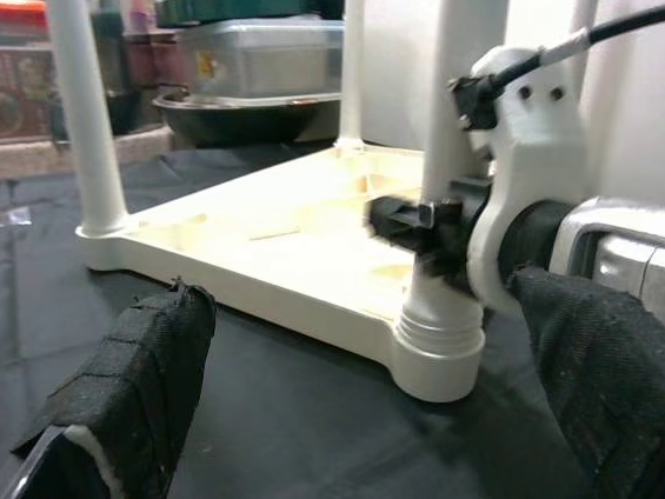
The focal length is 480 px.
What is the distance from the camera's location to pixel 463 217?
0.671ft

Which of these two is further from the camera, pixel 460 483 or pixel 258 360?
pixel 258 360

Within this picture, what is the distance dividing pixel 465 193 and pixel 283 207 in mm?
346

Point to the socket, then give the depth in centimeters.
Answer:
[432,351], 27.2 centimeters

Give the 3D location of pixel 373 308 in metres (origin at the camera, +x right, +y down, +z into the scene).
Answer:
(0.026, 0.038, 0.307)

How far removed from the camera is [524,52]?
18.1 cm

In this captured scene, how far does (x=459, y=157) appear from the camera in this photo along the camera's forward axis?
209 mm

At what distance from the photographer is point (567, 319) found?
8.3 centimetres

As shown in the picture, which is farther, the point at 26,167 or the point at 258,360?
the point at 26,167

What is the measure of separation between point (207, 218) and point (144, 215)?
60 mm

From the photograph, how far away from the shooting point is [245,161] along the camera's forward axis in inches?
32.31

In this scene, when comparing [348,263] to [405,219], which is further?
[348,263]

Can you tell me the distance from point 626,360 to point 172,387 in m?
0.07

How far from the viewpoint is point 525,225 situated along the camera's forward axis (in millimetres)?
181

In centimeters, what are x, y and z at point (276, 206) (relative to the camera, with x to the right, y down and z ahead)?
(-6.3, -4.7, 53.5)

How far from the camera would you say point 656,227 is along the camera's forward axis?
157mm

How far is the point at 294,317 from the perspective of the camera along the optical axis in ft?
1.09

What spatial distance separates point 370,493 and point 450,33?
210mm
